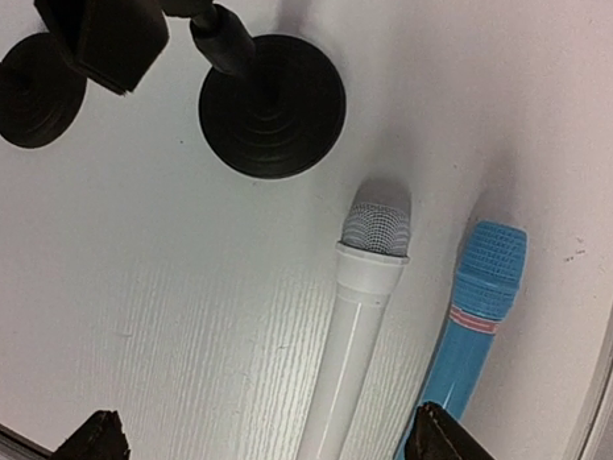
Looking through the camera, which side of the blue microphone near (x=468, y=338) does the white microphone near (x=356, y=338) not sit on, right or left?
right
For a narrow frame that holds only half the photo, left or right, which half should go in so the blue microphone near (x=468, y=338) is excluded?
left
